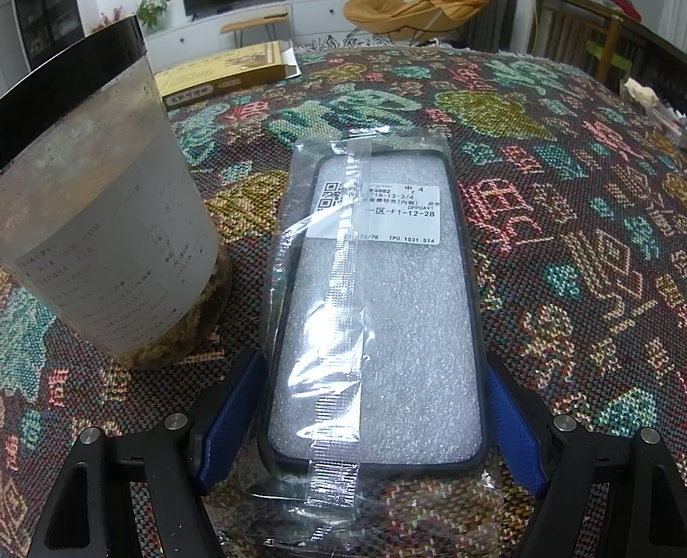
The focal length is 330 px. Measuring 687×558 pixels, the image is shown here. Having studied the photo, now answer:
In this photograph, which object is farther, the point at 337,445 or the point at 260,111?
the point at 260,111

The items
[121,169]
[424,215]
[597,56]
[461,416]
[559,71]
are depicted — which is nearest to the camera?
[121,169]

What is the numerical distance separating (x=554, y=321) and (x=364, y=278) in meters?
0.087

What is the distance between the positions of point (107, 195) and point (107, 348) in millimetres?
68

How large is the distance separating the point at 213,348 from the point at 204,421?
0.055 m

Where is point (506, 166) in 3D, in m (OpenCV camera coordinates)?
(0.106, -0.074, 0.187)

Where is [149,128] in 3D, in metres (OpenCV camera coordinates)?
(-0.062, -0.046, 0.082)

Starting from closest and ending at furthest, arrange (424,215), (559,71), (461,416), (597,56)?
(461,416) → (424,215) → (559,71) → (597,56)

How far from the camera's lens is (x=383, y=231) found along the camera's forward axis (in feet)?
0.462

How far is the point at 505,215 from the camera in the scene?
16.0cm

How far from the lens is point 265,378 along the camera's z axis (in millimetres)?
112

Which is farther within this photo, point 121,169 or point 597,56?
point 597,56

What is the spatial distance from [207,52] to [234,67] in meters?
2.460

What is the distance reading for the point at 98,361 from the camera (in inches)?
4.87

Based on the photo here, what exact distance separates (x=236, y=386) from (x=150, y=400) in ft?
0.184

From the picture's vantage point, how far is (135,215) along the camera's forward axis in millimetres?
85

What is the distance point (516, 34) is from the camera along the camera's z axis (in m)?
1.534

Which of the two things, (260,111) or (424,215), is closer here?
(424,215)

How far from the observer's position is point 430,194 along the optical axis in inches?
5.96

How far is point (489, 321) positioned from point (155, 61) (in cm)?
299.3

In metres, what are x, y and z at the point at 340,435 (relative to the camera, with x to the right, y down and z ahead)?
(-0.002, 0.052, 0.100)

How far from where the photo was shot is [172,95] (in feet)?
0.891

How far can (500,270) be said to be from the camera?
139 mm
